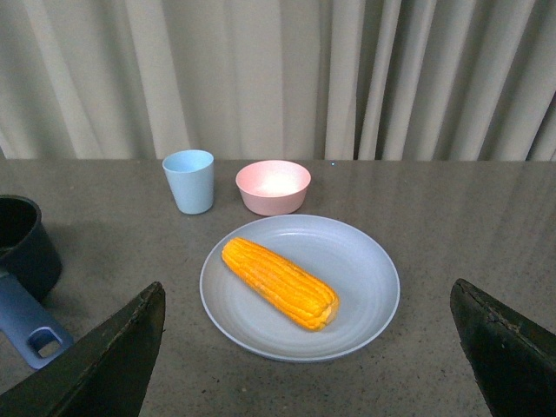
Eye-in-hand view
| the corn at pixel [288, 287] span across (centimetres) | 4.8 |
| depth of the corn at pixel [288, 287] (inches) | 14.2 |
